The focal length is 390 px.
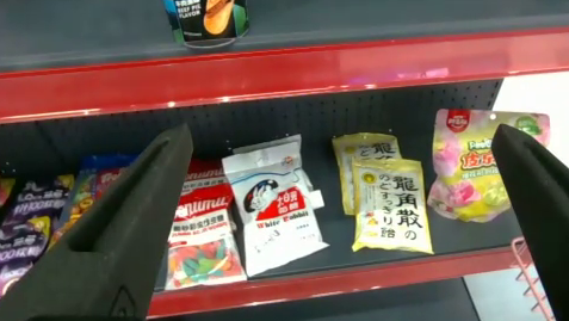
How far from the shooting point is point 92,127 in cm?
77.2

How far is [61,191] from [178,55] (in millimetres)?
571

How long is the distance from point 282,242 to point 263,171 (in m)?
0.139

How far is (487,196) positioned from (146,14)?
0.580 metres

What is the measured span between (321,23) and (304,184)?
39.8cm

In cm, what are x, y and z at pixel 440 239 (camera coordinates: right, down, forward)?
(27.2, 13.7, 66.5)

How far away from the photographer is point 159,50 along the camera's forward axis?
0.332 meters

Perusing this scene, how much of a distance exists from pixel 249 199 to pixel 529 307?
31.53 inches

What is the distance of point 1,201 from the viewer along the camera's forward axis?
777mm

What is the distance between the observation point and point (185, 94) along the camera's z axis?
338 mm

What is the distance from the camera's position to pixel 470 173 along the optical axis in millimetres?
628

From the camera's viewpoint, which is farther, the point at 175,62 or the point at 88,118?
the point at 88,118

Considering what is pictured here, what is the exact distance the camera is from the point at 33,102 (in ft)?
1.105

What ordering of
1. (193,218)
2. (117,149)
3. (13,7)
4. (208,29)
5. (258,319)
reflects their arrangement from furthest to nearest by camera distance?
(258,319) → (117,149) → (193,218) → (13,7) → (208,29)

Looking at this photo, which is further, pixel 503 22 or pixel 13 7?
pixel 13 7

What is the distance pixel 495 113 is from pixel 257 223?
425 mm

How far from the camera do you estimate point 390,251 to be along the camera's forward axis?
65.3 cm

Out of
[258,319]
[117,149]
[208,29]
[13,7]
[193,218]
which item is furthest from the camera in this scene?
[258,319]

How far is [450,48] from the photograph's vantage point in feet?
1.102

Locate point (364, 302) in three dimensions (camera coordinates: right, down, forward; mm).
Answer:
(207, 362, 997)

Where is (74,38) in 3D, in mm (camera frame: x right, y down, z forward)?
(-183, -107, 358)

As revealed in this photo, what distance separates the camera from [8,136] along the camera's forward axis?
770 millimetres

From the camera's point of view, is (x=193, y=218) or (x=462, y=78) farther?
(x=193, y=218)
